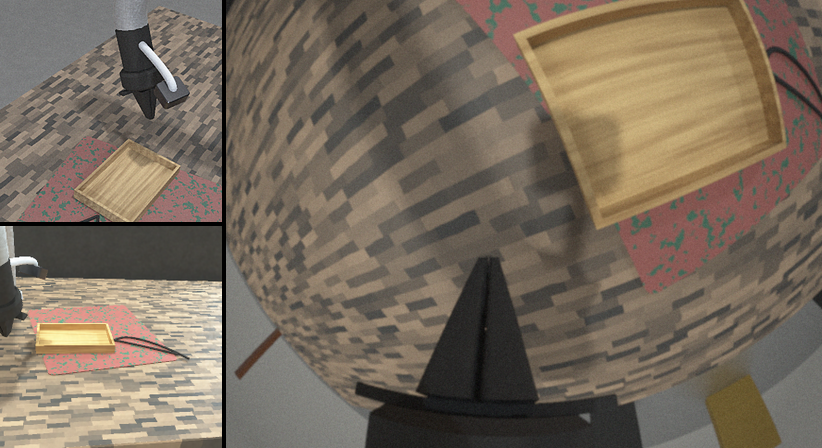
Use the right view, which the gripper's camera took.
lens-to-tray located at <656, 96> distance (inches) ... 4.6
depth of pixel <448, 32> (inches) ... 4.5
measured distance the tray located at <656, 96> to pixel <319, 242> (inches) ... 11.9
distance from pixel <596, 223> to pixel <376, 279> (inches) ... 7.4
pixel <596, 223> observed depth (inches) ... 5.2
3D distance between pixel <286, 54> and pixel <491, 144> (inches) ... 9.2
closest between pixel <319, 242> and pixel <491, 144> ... pixel <491, 144>
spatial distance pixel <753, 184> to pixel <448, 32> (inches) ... 9.4
